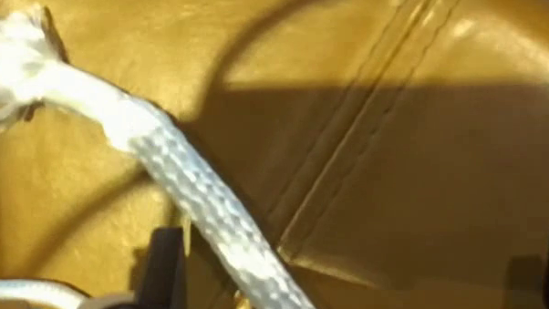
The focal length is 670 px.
* **distance the surface at column 429, row 11 to the surface at column 256, row 84:** 0.05 meters.
* **the surface at column 222, row 97 observed depth:** 0.18 meters.
* **the surface at column 352, row 180 depth from viewpoint:** 0.18 meters.
* **camera range to the surface at column 166, row 159:** 0.18 meters.
